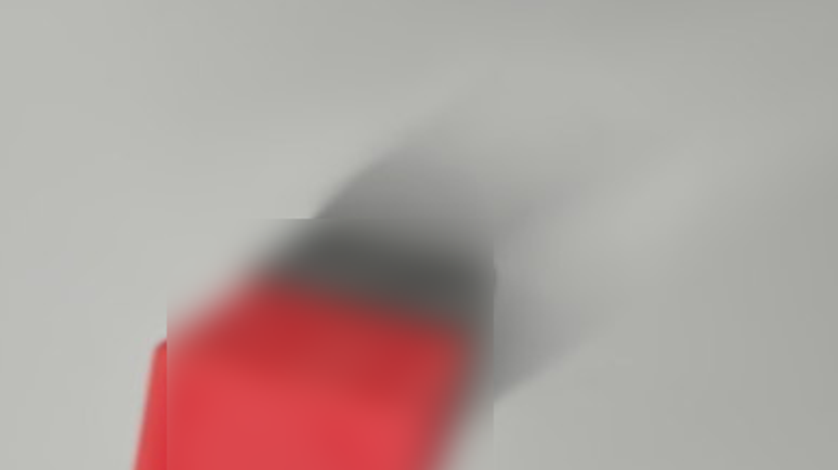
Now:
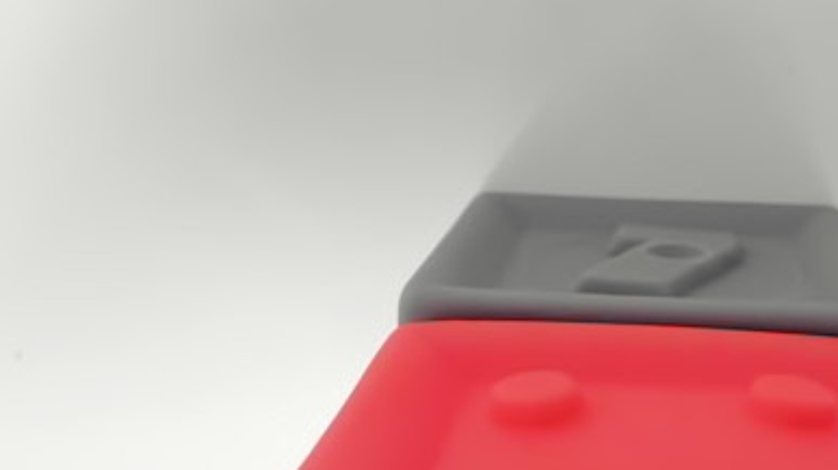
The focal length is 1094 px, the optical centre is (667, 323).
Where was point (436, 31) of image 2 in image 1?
[299, 142]
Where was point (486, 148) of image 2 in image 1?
[315, 203]
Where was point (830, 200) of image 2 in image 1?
[486, 265]
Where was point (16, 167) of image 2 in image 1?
[67, 163]
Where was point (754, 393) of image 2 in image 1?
[366, 336]
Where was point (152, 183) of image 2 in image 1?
[138, 185]
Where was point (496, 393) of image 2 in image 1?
[265, 316]
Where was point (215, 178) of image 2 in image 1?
[171, 190]
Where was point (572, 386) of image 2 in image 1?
[296, 320]
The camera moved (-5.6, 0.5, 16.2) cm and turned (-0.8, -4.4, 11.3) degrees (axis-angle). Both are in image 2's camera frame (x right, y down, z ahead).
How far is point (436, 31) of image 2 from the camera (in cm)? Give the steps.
Same point in image 1: (299, 142)
Lens distortion: small
With the camera's turn undone = (299, 142) rotated by (0.8, 4.4, -11.3) degrees = (360, 197)
Disparity in y = 197 − 31 = 166 px
Pixels from centre = 197 − 323 = -126 px
Depth = (focal length × move down − pixels from centre × move ahead) ÷ disparity = (1094 × 0.5 − (-126) × 16.2) ÷ 166 = (547 − (-2041.2)) ÷ 166 = 2588.2 ÷ 166 = 15.6 cm
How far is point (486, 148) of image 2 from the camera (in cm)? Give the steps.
Same point in image 1: (315, 203)
Lens distortion: small
With the camera's turn undone = (315, 203) rotated by (0.8, 4.4, -11.3) degrees = (387, 252)
Disparity in y = 252 − 148 = 104 px
Pixels from centre = 252 − 323 = -71 px
Depth = (focal length × move down − pixels from centre × move ahead) ÷ disparity = (1094 × 0.5 − (-71) × 16.2) ÷ 104 = (547 − (-1150.2)) ÷ 104 = 1697.2 ÷ 104 = 16.3 cm
